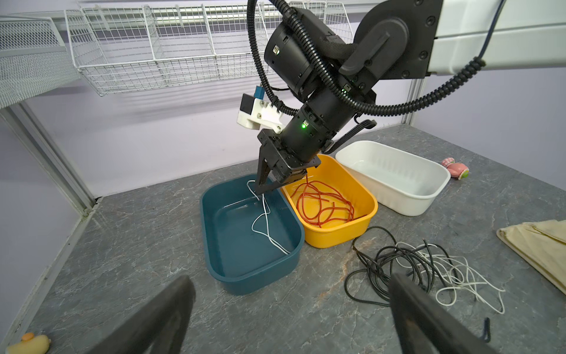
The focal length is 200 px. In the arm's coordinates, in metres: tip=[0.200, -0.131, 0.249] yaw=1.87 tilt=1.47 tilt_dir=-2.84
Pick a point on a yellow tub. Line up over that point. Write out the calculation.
Yellow tub: pixel (340, 236)
Spot straight below the gripper: below the picture
Error right in the picture ≈ 0.097 m
Error up in the picture ≈ 0.200 m
Picture right, in the arm's axes = (cos(yaw), sin(yaw)) = (cos(1.87), sin(1.87)) = (-0.295, 0.956)
Picture up, in the arm's axes = (-sin(yaw), cos(yaw)) = (-0.956, -0.295)
Move = error right × picture right + error up × picture up = 0.097 × (-0.295, 0.956) + 0.200 × (-0.956, -0.295) = (-0.220, 0.034) m
Goal = tip + move = (0.200, -0.131) + (-0.220, 0.034) = (-0.020, -0.097) m
Length of the move = √((-0.220)² + 0.034²) = 0.223 m
Lined up before the move (within 0.02 m)? 0.223 ≥ 0.02, so no
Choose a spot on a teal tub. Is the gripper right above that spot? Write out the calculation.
Teal tub: pixel (251, 285)
Spot straight below the gripper: below the picture
Error right in the picture ≈ -0.059 m
Error up in the picture ≈ 0.123 m
Picture right, in the arm's axes = (cos(yaw), sin(yaw)) = (cos(1.87), sin(1.87)) = (-0.295, 0.956)
Picture up, in the arm's axes = (-sin(yaw), cos(yaw)) = (-0.956, -0.295)
Move = error right × picture right + error up × picture up = -0.059 × (-0.295, 0.956) + 0.123 × (-0.956, -0.295) = (-0.100, -0.093) m
Goal = tip + move = (0.200, -0.131) + (-0.100, -0.093) = (0.100, -0.224) m
Length of the move = √((-0.100)² + (-0.093)²) = 0.137 m
Lined up (within 0.02 m)? 0.137 ≥ 0.02, so no
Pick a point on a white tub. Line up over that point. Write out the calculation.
White tub: pixel (407, 199)
Spot straight below the gripper: below the picture
Error right in the picture ≈ 0.248 m
Error up in the picture ≈ 0.265 m
Picture right, in the arm's axes = (cos(yaw), sin(yaw)) = (cos(1.87), sin(1.87)) = (-0.295, 0.956)
Picture up, in the arm's axes = (-sin(yaw), cos(yaw)) = (-0.956, -0.295)
Move = error right × picture right + error up × picture up = 0.248 × (-0.295, 0.956) + 0.265 × (-0.956, -0.295) = (-0.327, 0.159) m
Goal = tip + move = (0.200, -0.131) + (-0.327, 0.159) = (-0.127, 0.028) m
Length of the move = √((-0.327)² + 0.159²) = 0.364 m
Lined up before the move (within 0.02 m)? 0.364 ≥ 0.02, so no
